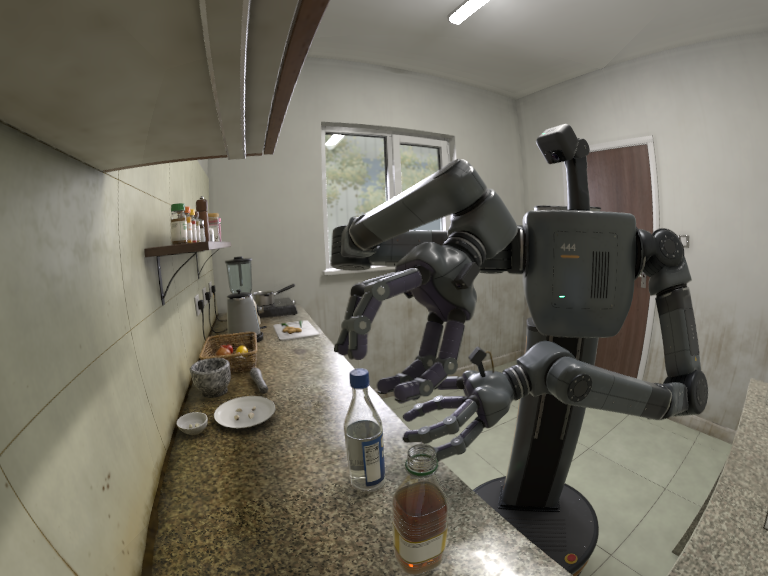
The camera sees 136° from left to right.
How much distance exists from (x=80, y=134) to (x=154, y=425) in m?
0.579

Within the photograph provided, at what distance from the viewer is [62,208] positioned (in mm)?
267

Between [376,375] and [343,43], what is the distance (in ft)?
8.224

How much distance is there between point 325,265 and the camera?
7.277 feet

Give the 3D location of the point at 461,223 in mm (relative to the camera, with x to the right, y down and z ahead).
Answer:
(106, -88, 428)

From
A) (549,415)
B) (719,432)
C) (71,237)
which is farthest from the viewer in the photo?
(719,432)

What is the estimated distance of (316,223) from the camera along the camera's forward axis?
2.151 m

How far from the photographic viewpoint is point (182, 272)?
1.032m

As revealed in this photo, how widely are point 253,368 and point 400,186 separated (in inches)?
73.67

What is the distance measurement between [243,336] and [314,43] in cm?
195.3

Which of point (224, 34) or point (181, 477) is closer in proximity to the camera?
point (224, 34)

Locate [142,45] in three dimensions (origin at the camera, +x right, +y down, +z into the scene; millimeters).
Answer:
(-172, -172, 136)

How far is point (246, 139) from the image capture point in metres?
0.406

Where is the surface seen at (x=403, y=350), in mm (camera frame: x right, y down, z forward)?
(157, 503, 2562)

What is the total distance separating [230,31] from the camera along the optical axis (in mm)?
143

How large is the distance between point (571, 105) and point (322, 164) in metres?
2.174

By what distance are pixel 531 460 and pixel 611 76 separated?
271.8 centimetres

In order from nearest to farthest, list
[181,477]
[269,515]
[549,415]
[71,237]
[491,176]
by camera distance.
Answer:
[71,237]
[269,515]
[181,477]
[549,415]
[491,176]

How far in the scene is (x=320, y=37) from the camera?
1.676 m

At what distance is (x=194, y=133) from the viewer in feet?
1.113

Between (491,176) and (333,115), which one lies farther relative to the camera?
(491,176)

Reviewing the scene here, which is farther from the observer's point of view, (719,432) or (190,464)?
(719,432)

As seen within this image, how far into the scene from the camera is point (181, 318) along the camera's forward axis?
95.2 centimetres
